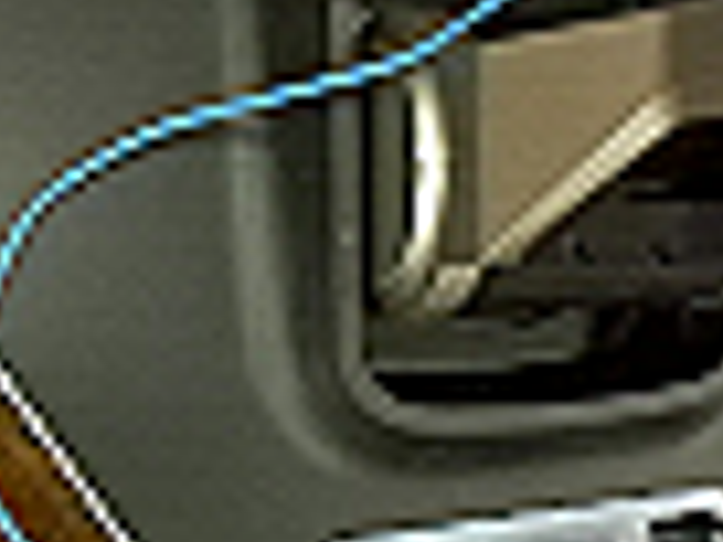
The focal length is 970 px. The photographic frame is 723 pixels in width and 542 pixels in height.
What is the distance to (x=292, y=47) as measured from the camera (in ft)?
1.305

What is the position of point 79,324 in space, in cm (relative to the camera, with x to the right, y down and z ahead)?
(-11.4, 2.1, 38.2)

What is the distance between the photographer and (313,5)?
399mm

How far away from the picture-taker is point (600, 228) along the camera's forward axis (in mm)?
302

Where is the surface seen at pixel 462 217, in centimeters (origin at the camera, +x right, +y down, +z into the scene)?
(3.5, -1.9, 34.1)

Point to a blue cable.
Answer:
[47, 207]

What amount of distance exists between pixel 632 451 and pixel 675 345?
58mm

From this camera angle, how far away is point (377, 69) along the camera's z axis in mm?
354

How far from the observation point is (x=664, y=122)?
274 mm

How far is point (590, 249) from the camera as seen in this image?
1.017ft

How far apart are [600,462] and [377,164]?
19.2 cm

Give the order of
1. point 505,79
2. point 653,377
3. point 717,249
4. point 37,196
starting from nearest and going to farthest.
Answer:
point 717,249 → point 505,79 → point 37,196 → point 653,377

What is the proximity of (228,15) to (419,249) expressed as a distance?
0.135 metres

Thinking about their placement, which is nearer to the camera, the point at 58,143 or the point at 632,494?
the point at 58,143

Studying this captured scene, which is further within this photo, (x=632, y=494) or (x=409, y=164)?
(x=632, y=494)

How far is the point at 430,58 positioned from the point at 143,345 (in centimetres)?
16.1

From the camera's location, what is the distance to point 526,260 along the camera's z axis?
0.339 m

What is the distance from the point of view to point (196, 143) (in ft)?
1.288
